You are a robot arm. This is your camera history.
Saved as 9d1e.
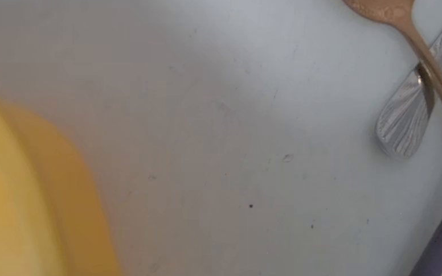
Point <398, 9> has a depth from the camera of 138 millimetres.
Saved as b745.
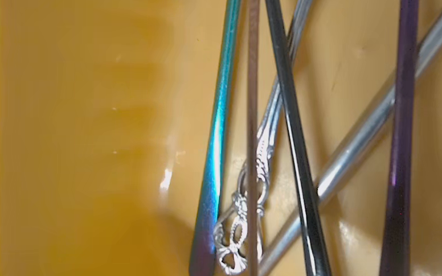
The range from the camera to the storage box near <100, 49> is 118 millimetres.
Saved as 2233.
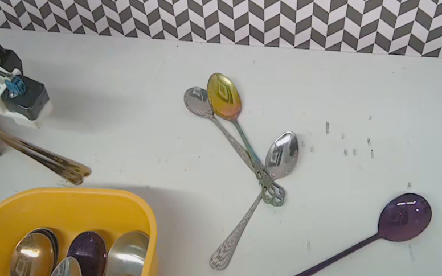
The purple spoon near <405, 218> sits 388 millimetres from the camera.
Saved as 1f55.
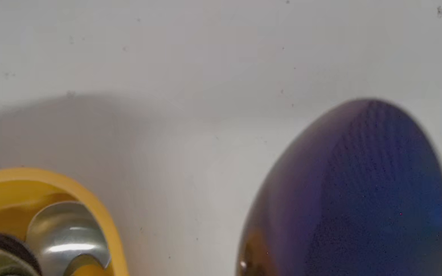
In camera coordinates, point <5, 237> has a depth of 216 millimetres.
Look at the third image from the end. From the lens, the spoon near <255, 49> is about 124 millimetres away.
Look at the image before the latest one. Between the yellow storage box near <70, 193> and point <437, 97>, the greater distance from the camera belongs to point <437, 97>.
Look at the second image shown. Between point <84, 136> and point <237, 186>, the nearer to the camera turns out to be point <84, 136>.
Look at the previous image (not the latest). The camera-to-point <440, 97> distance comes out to 513 millimetres.
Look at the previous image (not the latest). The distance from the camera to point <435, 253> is 379 millimetres.
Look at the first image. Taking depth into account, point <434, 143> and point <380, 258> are 46 millimetres apart.
